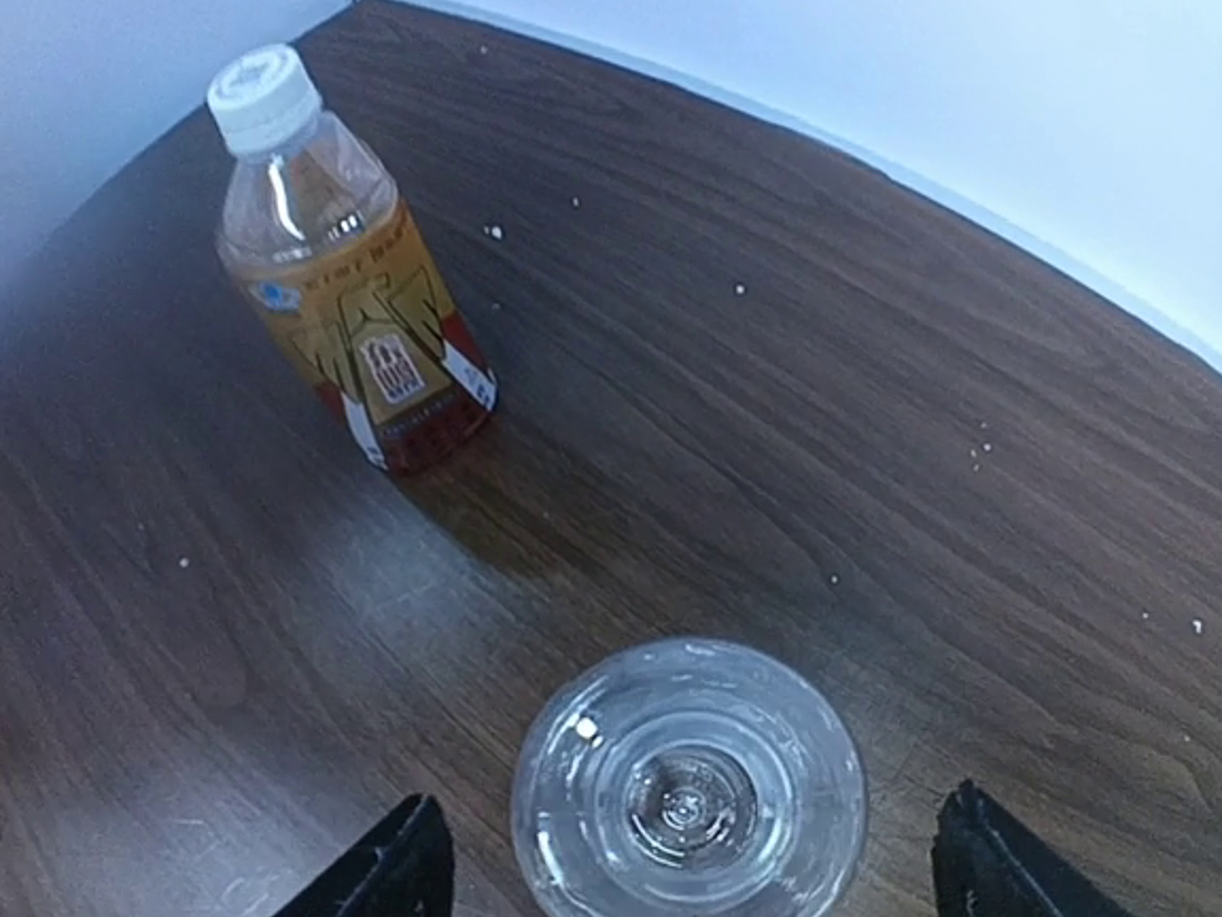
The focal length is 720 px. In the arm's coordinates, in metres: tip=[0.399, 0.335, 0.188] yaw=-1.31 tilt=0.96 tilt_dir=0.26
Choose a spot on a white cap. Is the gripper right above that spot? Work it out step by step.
White cap: at (264, 98)
Spot straight below the gripper: (694, 840)
Error right in the picture ≈ -0.113 m
Error up in the picture ≈ 0.165 m
Picture right, in the arm's axes = (cos(yaw), sin(yaw)) = (cos(-1.31), sin(-1.31)) = (0.258, -0.966)
Picture up, in the arm's axes = (-sin(yaw), cos(yaw)) = (0.966, 0.258)
Move = error right × picture right + error up × picture up = -0.113 × (0.258, -0.966) + 0.165 × (0.966, 0.258) = (0.130, 0.152) m
New position = tip + move = (0.399, 0.335) + (0.130, 0.152) = (0.529, 0.487) m
Length of the move = √(0.130² + 0.152²) = 0.200 m
Lined up (within 0.02 m)? 0.200 ≥ 0.02, so no
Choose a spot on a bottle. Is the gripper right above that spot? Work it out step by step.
Bottle: at (321, 247)
Spot straight below the gripper: (694, 840)
Error right in the picture ≈ -0.109 m
Error up in the picture ≈ 0.153 m
Picture right, in the arm's axes = (cos(yaw), sin(yaw)) = (cos(-1.31), sin(-1.31)) = (0.258, -0.966)
Picture up, in the arm's axes = (-sin(yaw), cos(yaw)) = (0.966, 0.258)
Move = error right × picture right + error up × picture up = -0.109 × (0.258, -0.966) + 0.153 × (0.966, 0.258) = (0.120, 0.145) m
New position = tip + move = (0.399, 0.335) + (0.120, 0.145) = (0.519, 0.480) m
Length of the move = √(0.120² + 0.145²) = 0.188 m
Lined up (within 0.02 m)? 0.188 ≥ 0.02, so no
